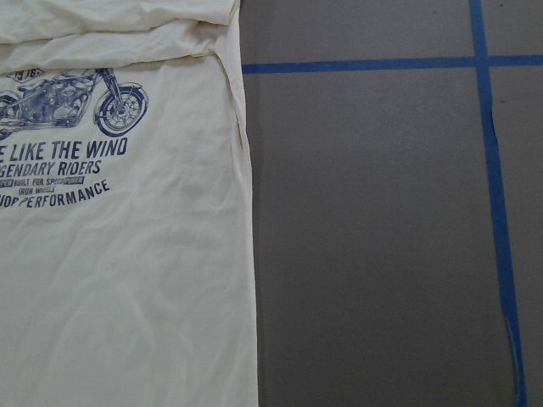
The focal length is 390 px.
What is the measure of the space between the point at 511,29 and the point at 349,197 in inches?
7.89

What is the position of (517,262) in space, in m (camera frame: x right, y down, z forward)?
(0.167, 0.041, 0.267)

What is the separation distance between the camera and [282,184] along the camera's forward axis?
30.8 centimetres

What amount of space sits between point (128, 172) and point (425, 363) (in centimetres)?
26.5

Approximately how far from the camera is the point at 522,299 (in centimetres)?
25.9

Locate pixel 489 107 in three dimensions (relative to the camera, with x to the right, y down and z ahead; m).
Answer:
(0.169, -0.074, 0.305)

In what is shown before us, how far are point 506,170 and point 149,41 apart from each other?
0.321m

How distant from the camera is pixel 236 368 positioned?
0.878 ft

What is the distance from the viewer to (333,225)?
0.292 meters

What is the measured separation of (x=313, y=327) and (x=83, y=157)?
237mm

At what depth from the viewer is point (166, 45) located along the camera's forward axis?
0.355 metres

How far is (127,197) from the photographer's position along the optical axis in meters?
0.320

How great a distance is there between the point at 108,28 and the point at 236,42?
13.6cm

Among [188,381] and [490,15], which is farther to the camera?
[490,15]

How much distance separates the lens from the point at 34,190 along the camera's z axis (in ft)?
1.080

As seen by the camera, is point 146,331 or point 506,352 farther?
point 146,331

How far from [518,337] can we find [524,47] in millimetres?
228

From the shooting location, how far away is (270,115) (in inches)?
12.96

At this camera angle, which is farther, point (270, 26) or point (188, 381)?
point (270, 26)

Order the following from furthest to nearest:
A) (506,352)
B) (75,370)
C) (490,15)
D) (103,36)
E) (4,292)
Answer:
(103,36)
(490,15)
(4,292)
(75,370)
(506,352)

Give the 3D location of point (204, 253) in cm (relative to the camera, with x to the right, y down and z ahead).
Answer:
(-5.1, 3.9, 29.7)

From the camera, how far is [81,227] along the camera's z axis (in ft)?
1.035

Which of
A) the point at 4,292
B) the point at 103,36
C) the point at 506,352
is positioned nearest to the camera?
the point at 506,352
